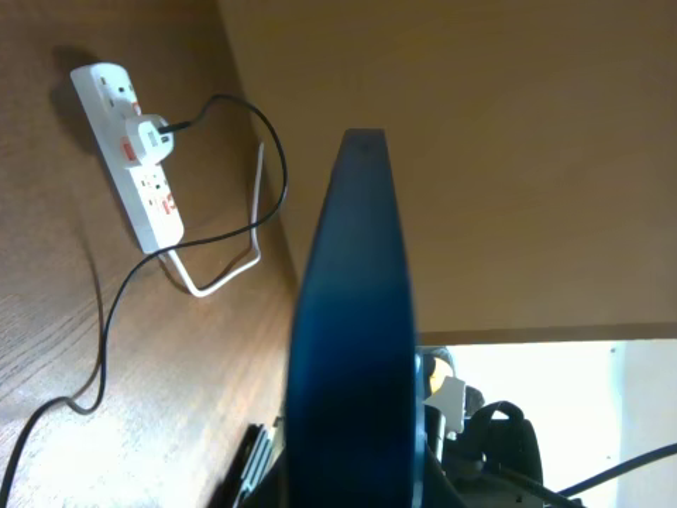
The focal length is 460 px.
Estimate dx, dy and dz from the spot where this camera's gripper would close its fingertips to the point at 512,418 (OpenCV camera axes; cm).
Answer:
(10.8, 7.3, 19.5)

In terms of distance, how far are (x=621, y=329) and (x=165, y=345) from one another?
841 millimetres

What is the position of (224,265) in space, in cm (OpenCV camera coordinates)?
(-17.4, 1.9, 72.0)

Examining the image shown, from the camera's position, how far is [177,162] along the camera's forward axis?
0.633 metres

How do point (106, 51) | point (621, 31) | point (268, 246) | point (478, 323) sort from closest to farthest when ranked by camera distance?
point (106, 51) < point (621, 31) < point (268, 246) < point (478, 323)

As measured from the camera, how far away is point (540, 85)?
2.403 feet

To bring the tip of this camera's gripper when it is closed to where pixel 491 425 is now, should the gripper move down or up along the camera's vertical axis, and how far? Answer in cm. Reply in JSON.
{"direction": "down", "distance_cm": 7.7}

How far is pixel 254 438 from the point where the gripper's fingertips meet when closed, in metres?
0.715

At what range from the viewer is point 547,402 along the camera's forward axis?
2.934 meters

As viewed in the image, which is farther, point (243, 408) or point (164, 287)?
point (243, 408)

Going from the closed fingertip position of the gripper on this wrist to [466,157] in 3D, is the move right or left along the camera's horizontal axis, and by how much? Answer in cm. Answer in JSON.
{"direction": "right", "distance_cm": 22.5}

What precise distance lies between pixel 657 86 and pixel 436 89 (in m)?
0.351

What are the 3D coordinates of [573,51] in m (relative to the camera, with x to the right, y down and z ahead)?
(0.374, -0.323, 0.702)

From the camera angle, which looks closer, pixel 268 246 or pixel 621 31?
pixel 621 31

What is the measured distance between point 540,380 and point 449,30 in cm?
269.8

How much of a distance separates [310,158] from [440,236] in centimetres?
29.2

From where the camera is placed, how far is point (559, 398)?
2.906 meters

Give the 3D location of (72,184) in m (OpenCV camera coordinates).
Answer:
(-0.258, -0.068, 0.461)

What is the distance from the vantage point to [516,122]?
0.765 m

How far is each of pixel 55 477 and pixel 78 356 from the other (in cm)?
10.3

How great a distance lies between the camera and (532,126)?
0.761 metres

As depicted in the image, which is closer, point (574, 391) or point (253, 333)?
point (253, 333)

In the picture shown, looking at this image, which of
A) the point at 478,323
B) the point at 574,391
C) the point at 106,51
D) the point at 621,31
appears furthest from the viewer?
the point at 574,391

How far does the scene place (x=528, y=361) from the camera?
9.324ft

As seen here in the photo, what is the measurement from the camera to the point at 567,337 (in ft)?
3.010

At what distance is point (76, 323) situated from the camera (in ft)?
1.458

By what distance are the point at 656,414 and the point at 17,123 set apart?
352.5 cm
